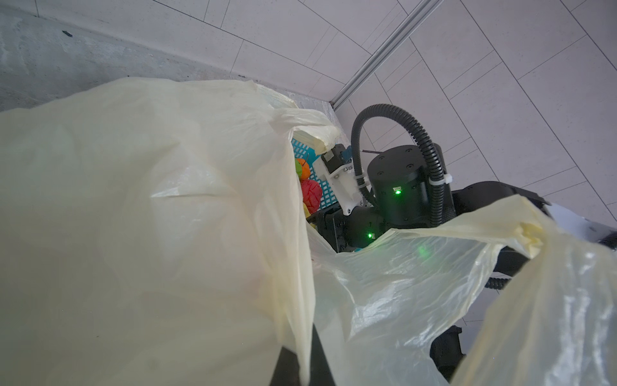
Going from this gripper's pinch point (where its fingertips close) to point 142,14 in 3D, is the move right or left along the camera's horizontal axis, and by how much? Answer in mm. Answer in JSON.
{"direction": "left", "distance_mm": 290}

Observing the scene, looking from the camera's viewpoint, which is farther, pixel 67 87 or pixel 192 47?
pixel 192 47

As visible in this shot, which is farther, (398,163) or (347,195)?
(347,195)

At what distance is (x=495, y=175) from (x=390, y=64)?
479 mm

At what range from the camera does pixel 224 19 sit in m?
0.46

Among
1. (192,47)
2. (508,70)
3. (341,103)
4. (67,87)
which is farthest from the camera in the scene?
(341,103)

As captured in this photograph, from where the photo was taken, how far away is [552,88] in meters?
0.53

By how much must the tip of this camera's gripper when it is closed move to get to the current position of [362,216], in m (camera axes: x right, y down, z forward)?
(0.082, -0.034, 0.184)

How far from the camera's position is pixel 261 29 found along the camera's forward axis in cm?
51.0

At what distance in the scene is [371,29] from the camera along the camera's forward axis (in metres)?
0.64

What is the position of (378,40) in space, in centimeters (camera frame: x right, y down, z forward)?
(25.1, -48.7, 68.8)

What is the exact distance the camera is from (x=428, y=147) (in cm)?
16.9

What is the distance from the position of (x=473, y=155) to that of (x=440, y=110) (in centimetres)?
16.6

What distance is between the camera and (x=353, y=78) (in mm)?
802

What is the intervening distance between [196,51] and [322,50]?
1.152 ft

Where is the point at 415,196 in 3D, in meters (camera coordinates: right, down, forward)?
(0.107, -0.005, 0.199)

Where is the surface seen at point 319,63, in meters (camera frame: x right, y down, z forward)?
(0.061, -0.410, 0.676)

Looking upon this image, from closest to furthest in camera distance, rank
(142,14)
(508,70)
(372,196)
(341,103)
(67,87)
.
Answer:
(372,196) < (67,87) < (142,14) < (508,70) < (341,103)

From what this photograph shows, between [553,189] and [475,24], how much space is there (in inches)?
18.22

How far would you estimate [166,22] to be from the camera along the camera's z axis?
422 mm

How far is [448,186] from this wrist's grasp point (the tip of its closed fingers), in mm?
174

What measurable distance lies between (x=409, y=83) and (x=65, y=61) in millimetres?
862

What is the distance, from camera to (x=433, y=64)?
0.69m

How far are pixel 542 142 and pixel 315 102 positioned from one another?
63.6 cm

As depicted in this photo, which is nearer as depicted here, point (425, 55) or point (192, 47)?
point (192, 47)

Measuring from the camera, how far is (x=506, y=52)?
568 millimetres
